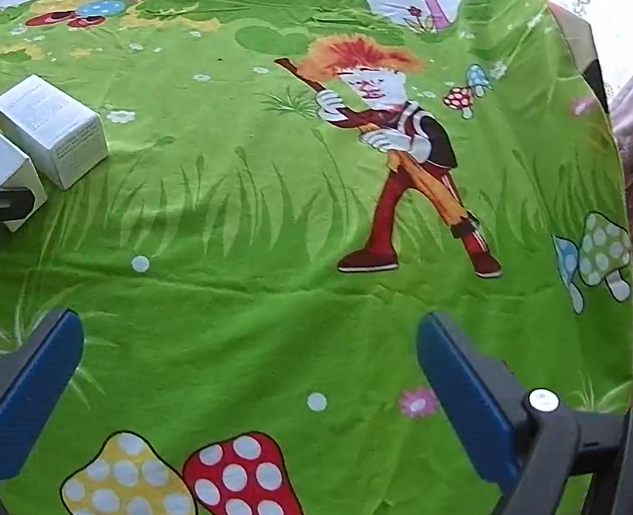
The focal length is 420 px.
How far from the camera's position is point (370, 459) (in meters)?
0.195

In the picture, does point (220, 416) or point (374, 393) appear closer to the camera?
point (220, 416)

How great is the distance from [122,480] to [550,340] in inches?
10.15

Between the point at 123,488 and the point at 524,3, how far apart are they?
1.599 feet

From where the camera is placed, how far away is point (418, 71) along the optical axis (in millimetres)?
368

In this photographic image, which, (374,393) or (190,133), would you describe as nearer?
(374,393)

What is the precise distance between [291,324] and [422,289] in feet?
0.275

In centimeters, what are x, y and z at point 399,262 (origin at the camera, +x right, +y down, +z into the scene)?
(5.1, 0.4, 25.5)

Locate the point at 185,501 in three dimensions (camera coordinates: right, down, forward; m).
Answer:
(-0.055, 0.119, 0.167)

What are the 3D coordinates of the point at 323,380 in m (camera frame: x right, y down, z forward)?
(0.005, 0.064, 0.210)

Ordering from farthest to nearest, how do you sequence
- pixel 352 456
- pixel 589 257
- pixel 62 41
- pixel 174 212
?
pixel 62 41 > pixel 589 257 > pixel 174 212 > pixel 352 456

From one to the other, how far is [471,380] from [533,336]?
0.190 m

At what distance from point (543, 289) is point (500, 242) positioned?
0.048 m

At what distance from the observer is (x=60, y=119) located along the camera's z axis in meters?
0.208

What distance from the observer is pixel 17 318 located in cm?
18.4

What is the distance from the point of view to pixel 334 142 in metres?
0.293

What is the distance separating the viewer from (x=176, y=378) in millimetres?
194

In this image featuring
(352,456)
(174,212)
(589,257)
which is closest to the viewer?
(352,456)

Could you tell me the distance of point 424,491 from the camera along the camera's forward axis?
0.623 feet

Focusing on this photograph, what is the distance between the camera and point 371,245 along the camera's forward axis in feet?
0.839

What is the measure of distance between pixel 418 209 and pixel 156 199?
172mm

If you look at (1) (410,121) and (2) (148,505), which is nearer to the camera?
(2) (148,505)

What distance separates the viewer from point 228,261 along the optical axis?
0.231 meters
